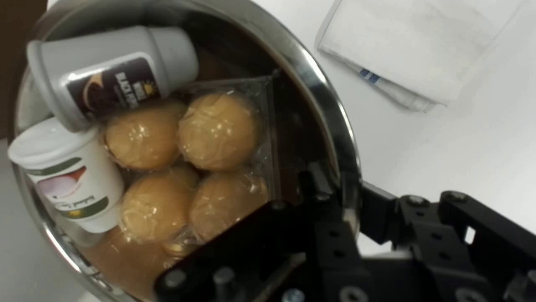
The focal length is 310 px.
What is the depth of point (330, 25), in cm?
37.3
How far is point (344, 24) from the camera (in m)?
0.367
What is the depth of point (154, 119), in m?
0.181
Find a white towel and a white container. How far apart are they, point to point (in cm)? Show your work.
White towel: pixel (413, 43), depth: about 35.6 cm
White container: pixel (105, 71), depth: about 15.5 cm
Gap in the image plane: about 26.5 cm
Depth gap = 35.6 - 15.5 = 20.1 cm
Distance = sqrt(gap in the image plane^2 + depth gap^2) = sqrt(26.5^2 + 20.1^2) = 33.3 cm
